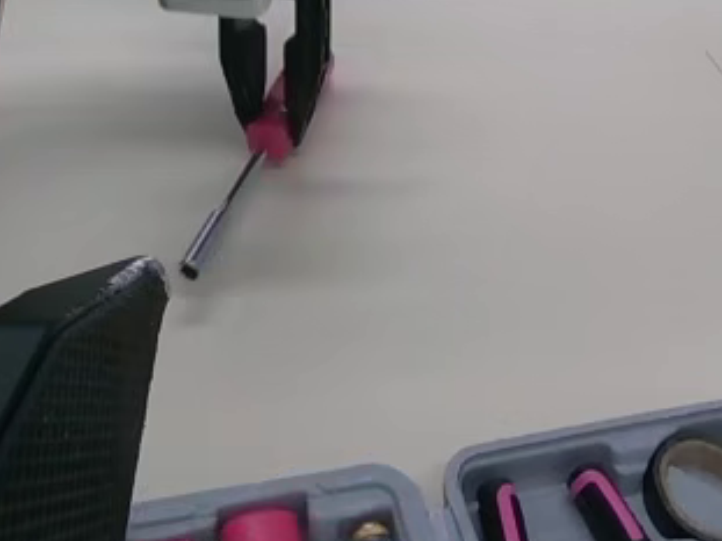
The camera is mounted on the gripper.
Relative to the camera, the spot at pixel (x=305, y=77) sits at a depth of 39 centimetres.
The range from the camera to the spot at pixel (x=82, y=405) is 8 centimetres.
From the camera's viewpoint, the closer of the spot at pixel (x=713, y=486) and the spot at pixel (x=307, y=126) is the spot at pixel (x=713, y=486).
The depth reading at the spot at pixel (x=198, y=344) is 33 centimetres.
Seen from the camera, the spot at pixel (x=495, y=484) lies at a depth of 28 centimetres.
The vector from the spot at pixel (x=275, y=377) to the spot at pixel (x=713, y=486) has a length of 15 centimetres.
